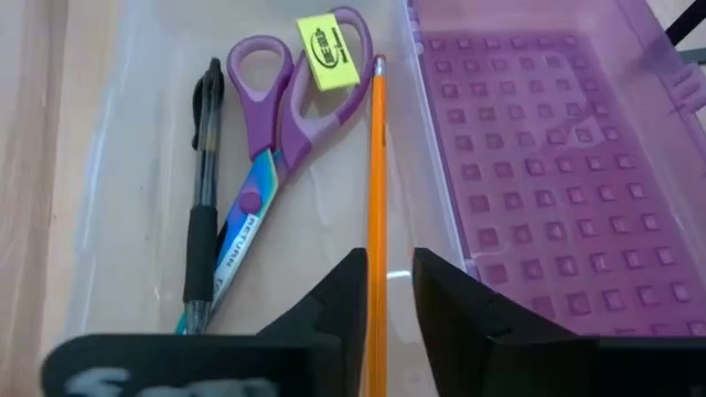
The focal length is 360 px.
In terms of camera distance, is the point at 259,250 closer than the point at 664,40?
Yes

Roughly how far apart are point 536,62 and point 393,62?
8.5cm

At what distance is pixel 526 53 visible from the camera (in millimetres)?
209

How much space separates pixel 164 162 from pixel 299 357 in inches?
6.36

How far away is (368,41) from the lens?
186 mm

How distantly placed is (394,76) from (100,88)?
154 millimetres

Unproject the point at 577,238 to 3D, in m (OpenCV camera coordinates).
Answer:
(0.103, 0.018, 0.165)

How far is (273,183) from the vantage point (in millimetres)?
156

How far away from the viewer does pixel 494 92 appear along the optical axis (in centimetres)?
19.6

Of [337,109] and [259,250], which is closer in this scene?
[259,250]

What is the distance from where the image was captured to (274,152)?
6.44 inches

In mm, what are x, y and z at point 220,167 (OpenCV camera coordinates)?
(-63, -16, 167)

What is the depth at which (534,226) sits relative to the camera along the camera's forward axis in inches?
6.53

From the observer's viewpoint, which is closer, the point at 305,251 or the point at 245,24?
the point at 305,251

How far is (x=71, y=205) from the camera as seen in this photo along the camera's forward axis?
0.159 m

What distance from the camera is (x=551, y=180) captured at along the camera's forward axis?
0.176 m

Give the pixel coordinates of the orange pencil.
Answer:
(375, 199)

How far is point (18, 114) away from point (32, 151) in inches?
0.97
